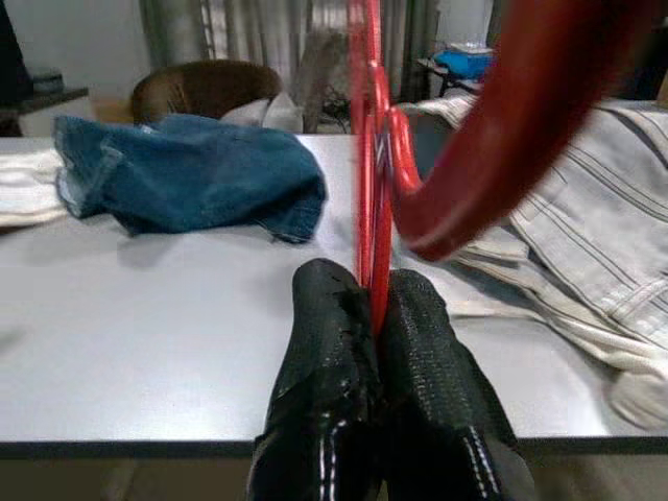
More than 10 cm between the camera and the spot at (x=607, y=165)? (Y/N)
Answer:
Y
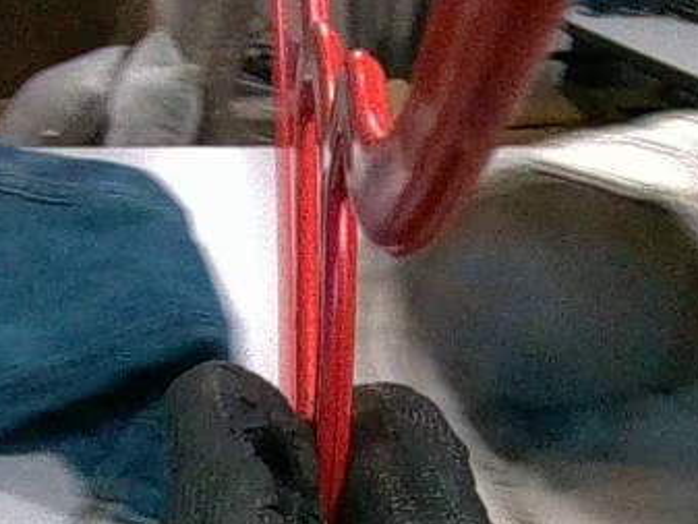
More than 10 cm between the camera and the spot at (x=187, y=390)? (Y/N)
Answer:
N
